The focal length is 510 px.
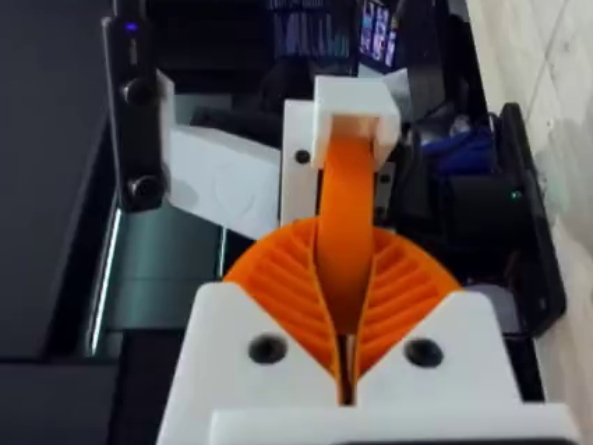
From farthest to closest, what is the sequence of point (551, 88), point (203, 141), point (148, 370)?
point (148, 370)
point (551, 88)
point (203, 141)

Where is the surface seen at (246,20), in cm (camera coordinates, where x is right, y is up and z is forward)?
(-22.8, 92.7, 234.3)

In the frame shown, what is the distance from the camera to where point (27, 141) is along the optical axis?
2.446m

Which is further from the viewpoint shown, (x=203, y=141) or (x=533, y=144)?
(x=533, y=144)

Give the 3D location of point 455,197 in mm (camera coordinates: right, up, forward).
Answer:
(133, 21, 418)

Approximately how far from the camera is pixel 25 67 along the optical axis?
2595 millimetres

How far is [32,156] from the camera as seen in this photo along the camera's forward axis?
7.925 ft

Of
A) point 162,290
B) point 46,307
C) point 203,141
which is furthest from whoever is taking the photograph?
point 162,290

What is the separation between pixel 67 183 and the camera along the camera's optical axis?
2366 millimetres

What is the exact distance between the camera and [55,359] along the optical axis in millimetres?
2130

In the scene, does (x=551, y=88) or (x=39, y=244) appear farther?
(x=39, y=244)

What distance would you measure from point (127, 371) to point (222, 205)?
5.213ft

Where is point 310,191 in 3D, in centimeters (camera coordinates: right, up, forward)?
(0.8, 1.7, 28.7)

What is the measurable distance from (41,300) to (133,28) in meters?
2.153

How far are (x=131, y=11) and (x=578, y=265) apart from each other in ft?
1.094

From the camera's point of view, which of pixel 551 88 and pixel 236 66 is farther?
pixel 236 66

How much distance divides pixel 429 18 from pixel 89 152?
6.296ft

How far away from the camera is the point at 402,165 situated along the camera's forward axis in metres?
0.337

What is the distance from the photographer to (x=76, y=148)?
7.964ft

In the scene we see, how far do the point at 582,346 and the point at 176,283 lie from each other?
10.375 feet

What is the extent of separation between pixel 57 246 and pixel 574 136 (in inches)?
89.31

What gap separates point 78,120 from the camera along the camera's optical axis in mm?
2482

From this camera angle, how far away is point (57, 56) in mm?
2611
